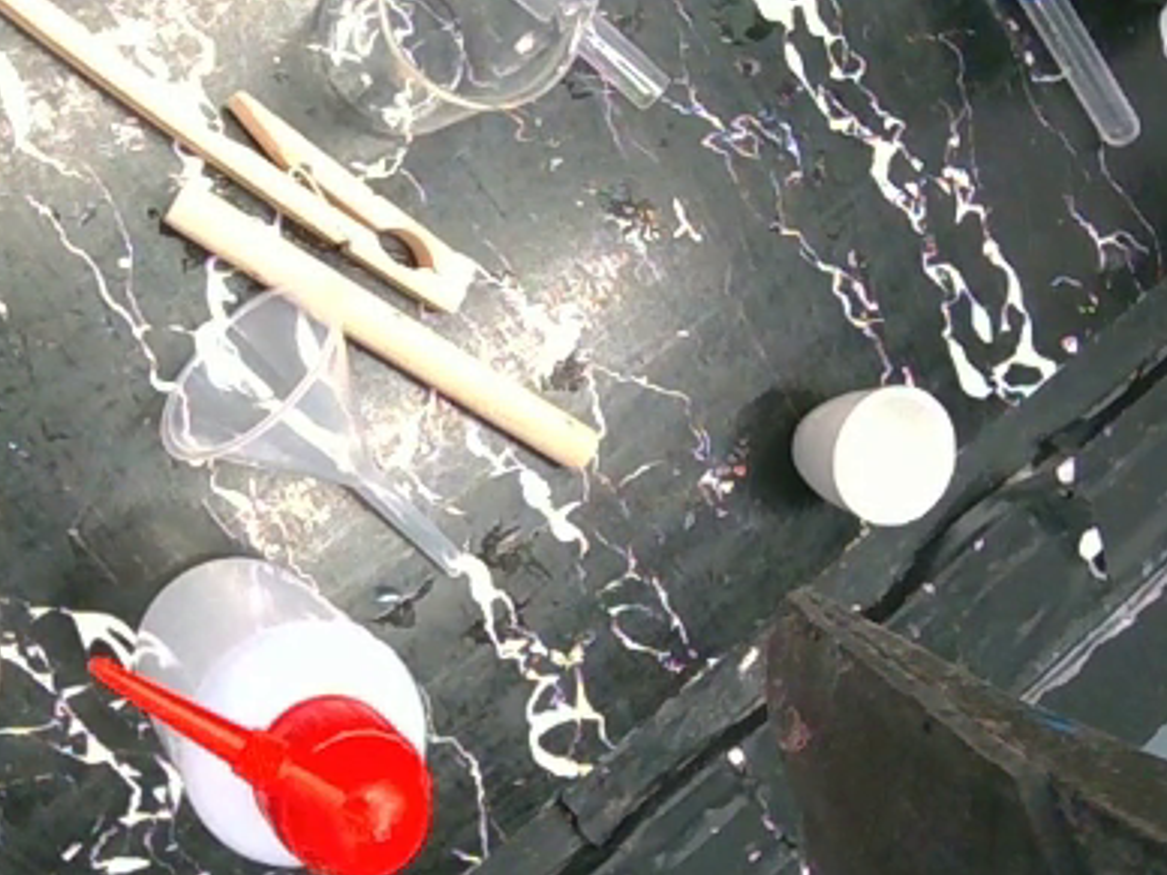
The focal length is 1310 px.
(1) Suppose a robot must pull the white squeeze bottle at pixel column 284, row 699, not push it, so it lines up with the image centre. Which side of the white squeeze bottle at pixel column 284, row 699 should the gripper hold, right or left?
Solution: right
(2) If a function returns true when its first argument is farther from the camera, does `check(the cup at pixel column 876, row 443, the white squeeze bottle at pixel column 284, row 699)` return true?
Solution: yes
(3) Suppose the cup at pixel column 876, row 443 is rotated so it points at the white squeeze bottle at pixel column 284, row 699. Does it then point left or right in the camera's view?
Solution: left
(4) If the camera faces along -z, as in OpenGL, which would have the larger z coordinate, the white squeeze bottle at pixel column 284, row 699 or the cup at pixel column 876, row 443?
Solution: the white squeeze bottle
